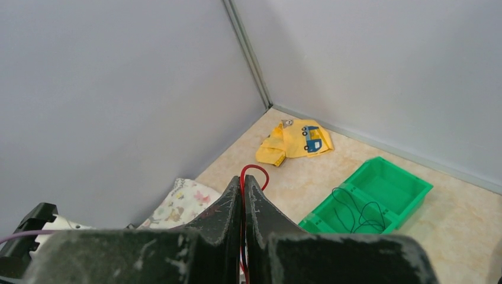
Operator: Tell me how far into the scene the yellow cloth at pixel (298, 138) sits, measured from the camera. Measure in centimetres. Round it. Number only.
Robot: 89
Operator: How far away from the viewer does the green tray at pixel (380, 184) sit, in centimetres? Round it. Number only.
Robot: 70
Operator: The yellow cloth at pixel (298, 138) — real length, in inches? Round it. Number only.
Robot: 9
